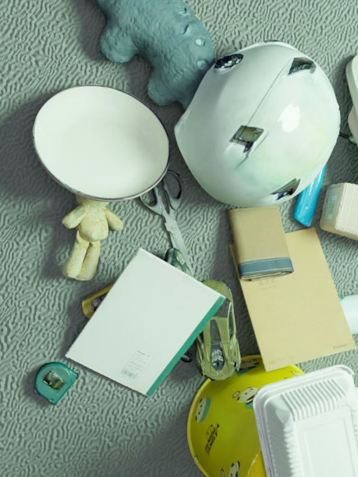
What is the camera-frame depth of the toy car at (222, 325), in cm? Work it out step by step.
Opposite edges: (218, 280), (217, 380)
Physical size across the view ≈ 15.5 cm
Size in the image = √((218 - 217)² + (380 - 280)²) = 100 px
Focal length ≈ 610 px
Distance = focal length × physical size / size in the image = 610 × 15.5 / 100 = 94.5 cm
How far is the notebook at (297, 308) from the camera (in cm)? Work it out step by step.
Opposite edges: (286, 233), (321, 357)
Physical size across the view ≈ 20.5 cm
Size in the image = √((321 - 286)² + (357 - 233)²) = 129 px
Distance = focal length × physical size / size in the image = 610 × 20.5 / 129 = 96.9 cm
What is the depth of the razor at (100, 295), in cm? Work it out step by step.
Opposite edges: (81, 303), (184, 260)
Physical size across the view ≈ 16.7 cm
Size in the image = √((184 - 81)² + (303 - 260)²) = 112 px
Distance = focal length × physical size / size in the image = 610 × 16.7 / 112 = 91.0 cm
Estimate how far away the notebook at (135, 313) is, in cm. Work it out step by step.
Opposite edges: (182, 272), (110, 379)
Physical size across the view ≈ 19.2 cm
Size in the image = √((182 - 110)² + (379 - 272)²) = 129 px
Distance = focal length × physical size / size in the image = 610 × 19.2 / 129 = 90.8 cm
